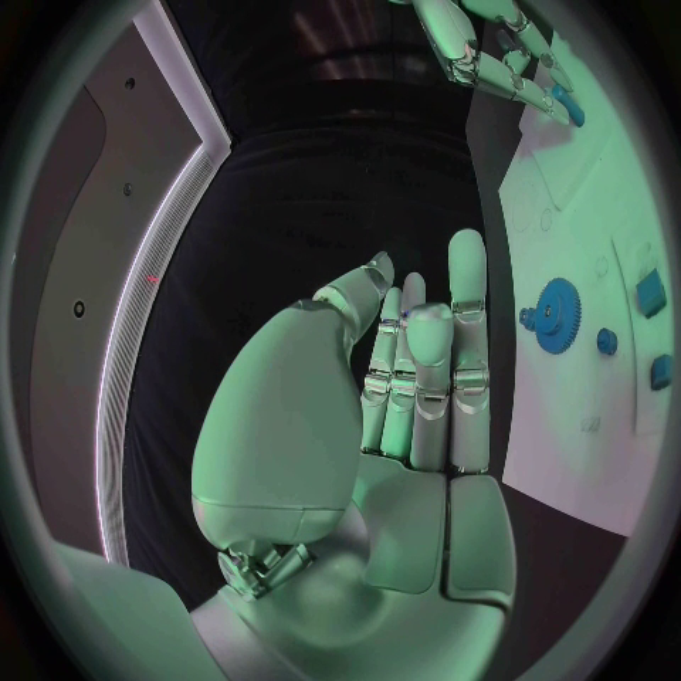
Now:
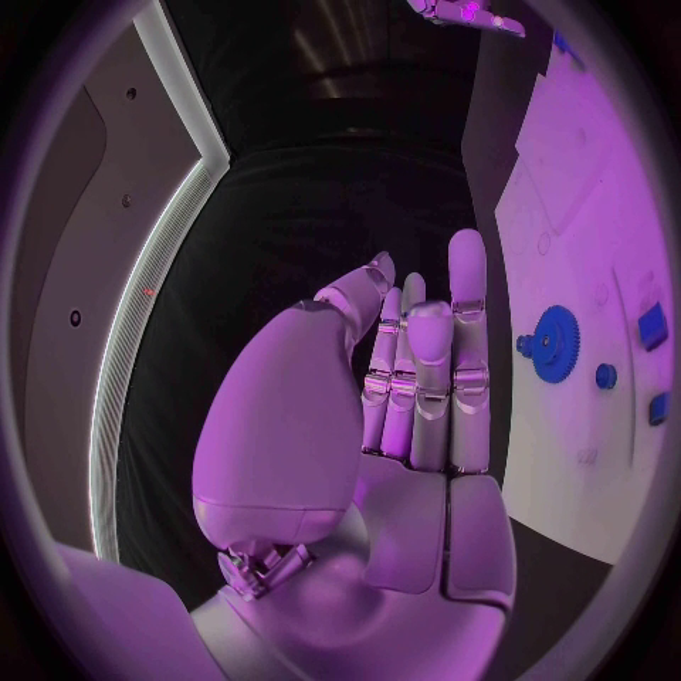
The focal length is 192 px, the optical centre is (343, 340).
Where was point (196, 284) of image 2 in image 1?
[199, 268]
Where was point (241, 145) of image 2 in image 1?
[243, 129]
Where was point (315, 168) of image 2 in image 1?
[318, 149]
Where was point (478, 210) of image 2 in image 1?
[483, 190]
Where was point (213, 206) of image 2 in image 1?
[215, 191]
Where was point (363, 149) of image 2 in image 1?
[367, 131]
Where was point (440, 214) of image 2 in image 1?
[444, 196]
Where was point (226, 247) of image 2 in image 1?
[229, 231]
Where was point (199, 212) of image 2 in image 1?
[201, 197]
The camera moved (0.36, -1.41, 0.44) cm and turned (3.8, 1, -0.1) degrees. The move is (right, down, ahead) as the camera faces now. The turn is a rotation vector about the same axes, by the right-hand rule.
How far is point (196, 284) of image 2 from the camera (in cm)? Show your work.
In image 1: (199, 268)
Lens distortion: too large to triangulate
Depth by eye: about 89.2 cm
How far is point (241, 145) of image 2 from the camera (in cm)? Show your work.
In image 1: (243, 129)
Lens distortion: too large to triangulate
Depth by eye: about 126.8 cm
